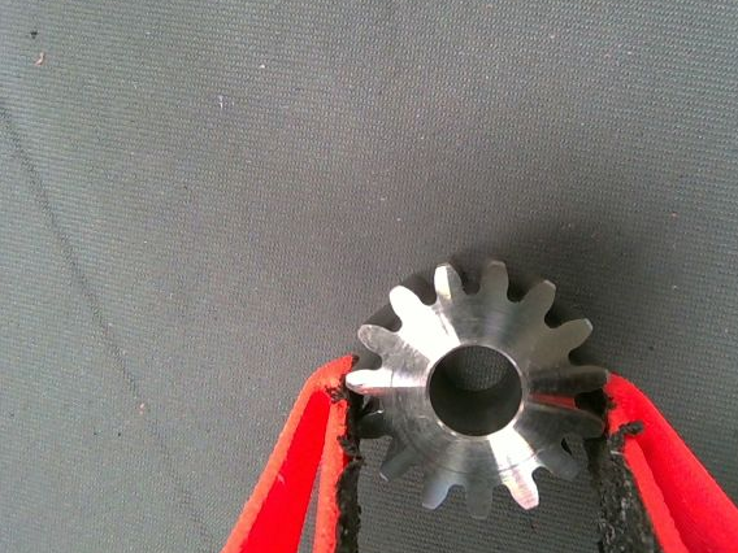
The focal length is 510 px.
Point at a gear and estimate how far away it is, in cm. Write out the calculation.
Pixel: (480, 440)
Edges: (438, 267), (519, 504)
Size in pixels = sqrt((519 - 438)^2 + (504 - 267)^2) = 250 px
Actual size ≈ 4.2 cm
Depth = focal length * actual size / size in pixels = 510 * 4.2 / 250 = 8.6 cm
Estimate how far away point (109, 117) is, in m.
0.12
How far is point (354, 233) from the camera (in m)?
0.11
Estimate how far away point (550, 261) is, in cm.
10.8
